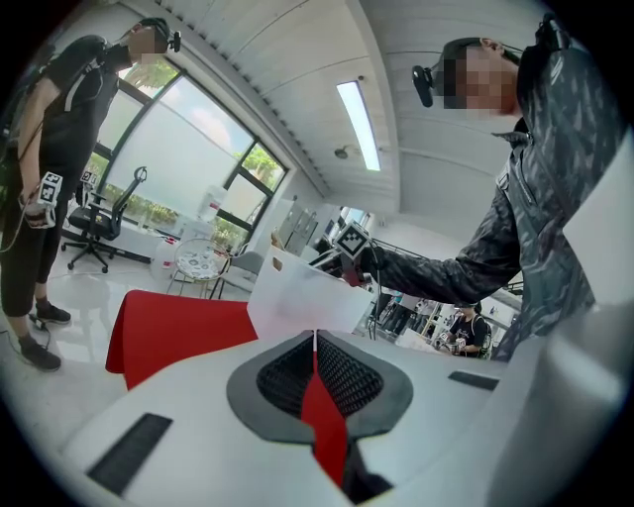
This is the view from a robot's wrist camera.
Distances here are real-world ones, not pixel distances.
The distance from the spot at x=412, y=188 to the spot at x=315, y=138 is 1.98 m.
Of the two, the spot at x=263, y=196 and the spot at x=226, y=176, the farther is the spot at x=263, y=196.
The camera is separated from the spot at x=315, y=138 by 2.27 m.
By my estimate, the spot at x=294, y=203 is 2.75 m from the camera.
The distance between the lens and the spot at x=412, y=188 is 2.35 m.
